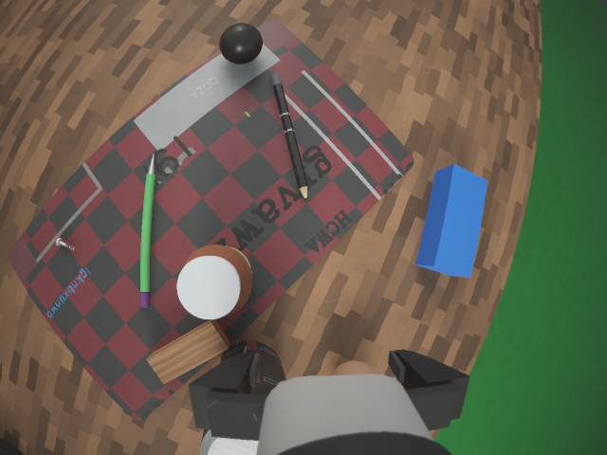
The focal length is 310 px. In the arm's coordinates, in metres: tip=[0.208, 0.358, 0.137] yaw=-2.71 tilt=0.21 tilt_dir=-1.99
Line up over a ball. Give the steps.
Ball: at (241, 43)
Spot straight below the gripper: (291, 312)
Gap right in the image: about -0.052 m
Gap up in the image: about 0.225 m
Image right, in the arm's axes = (cos(yaw), sin(yaw)) = (cos(-2.71), sin(-2.71)) = (-0.908, -0.418)
Image up, in the arm's axes = (-sin(yaw), cos(yaw)) = (0.418, -0.908)
Move = gap right * image right + gap up * image up = -0.052 * (-0.908, -0.418) + 0.225 * (0.418, -0.908) = (0.141, -0.183) m
Target = tip + move = (0.208, 0.358) + (0.141, -0.183) = (0.349, 0.175) m
Distance to move = sqrt(0.141^2 + (-0.183)^2) = 0.231 m
Lined up already (within 0.02 m)? 0.231 >= 0.02, so no
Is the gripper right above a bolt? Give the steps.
Bolt: at (62, 243)
Spot straight below the gripper: (291, 312)
Gap right in the image: about -0.210 m
Gap up in the image: about 0.054 m
Image right, in the arm's axes = (cos(yaw), sin(yaw)) = (cos(-2.71), sin(-2.71)) = (-0.908, -0.418)
Image up, in the arm's axes = (-sin(yaw), cos(yaw)) = (0.418, -0.908)
Move = gap right * image right + gap up * image up = -0.210 * (-0.908, -0.418) + 0.054 * (0.418, -0.908) = (0.213, 0.039) m
Target = tip + move = (0.208, 0.358) + (0.213, 0.039) = (0.421, 0.397) m
Distance to move = sqrt(0.213^2 + 0.039^2) = 0.217 m
Lined up (within 0.02 m)? 0.217 >= 0.02, so no
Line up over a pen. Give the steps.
Pen: at (147, 235)
Spot straight below the gripper: (291, 312)
Gap right in the image: about -0.121 m
Gap up in the image: about 0.062 m
Image right, in the arm's axes = (cos(yaw), sin(yaw)) = (cos(-2.71), sin(-2.71)) = (-0.908, -0.418)
Image up, in the arm's axes = (-sin(yaw), cos(yaw)) = (0.418, -0.908)
Move = gap right * image right + gap up * image up = -0.121 * (-0.908, -0.418) + 0.062 * (0.418, -0.908) = (0.136, -0.006) m
Target = tip + move = (0.208, 0.358) + (0.136, -0.006) = (0.344, 0.352) m
Distance to move = sqrt(0.136^2 + (-0.006)^2) = 0.136 m
Lined up already (within 0.02 m)? 0.136 >= 0.02, so no
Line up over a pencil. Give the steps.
Pencil: at (289, 135)
Spot straight below the gripper: (291, 312)
Gap right in the image: about -0.004 m
Gap up in the image: about 0.151 m
Image right, in the arm's axes = (cos(yaw), sin(yaw)) = (cos(-2.71), sin(-2.71)) = (-0.908, -0.418)
Image up, in the arm's axes = (-sin(yaw), cos(yaw)) = (0.418, -0.908)
Move = gap right * image right + gap up * image up = -0.004 * (-0.908, -0.418) + 0.151 * (0.418, -0.908) = (0.067, -0.135) m
Target = tip + move = (0.208, 0.358) + (0.067, -0.135) = (0.275, 0.223) m
Distance to move = sqrt(0.067^2 + (-0.135)^2) = 0.151 m
Lined up already (within 0.02 m)? 0.151 >= 0.02, so no
